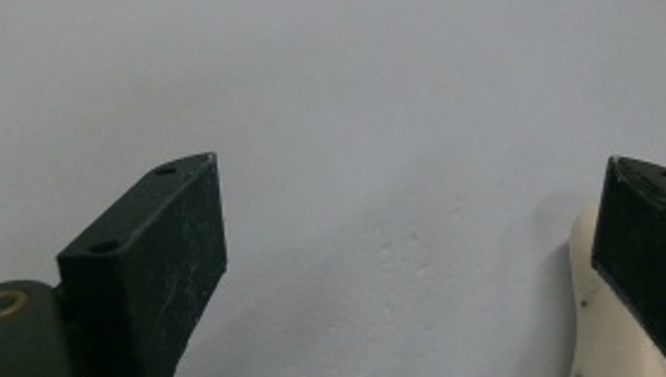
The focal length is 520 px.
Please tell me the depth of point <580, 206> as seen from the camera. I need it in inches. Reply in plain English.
Looking through the camera, point <580, 206> is about 6.7 in away.
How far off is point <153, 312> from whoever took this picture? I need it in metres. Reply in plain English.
Point <153, 312> has a depth from the camera of 0.078 m.
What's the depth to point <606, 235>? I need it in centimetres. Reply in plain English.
In this image, the depth of point <606, 235> is roughly 9.6 cm.
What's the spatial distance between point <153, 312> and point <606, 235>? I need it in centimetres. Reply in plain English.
The estimated distance from point <606, 235> to point <153, 312> is 8.1 cm.
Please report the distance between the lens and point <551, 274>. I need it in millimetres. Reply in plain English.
Point <551, 274> lies at roughly 157 mm from the camera.
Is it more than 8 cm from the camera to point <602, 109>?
yes
